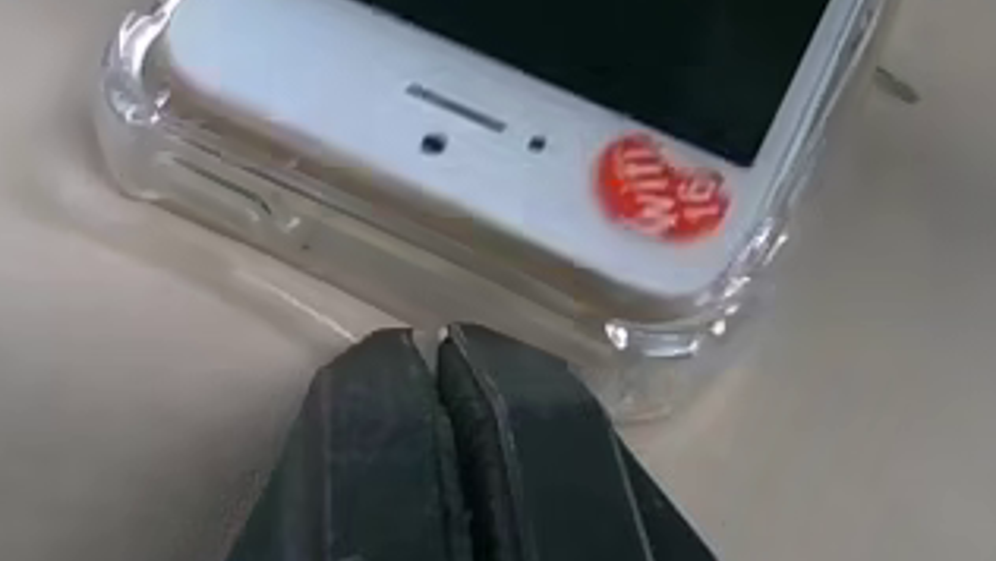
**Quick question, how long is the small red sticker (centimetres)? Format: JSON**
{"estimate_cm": 1.1}

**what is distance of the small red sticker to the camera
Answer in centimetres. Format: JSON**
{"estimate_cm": 10.4}

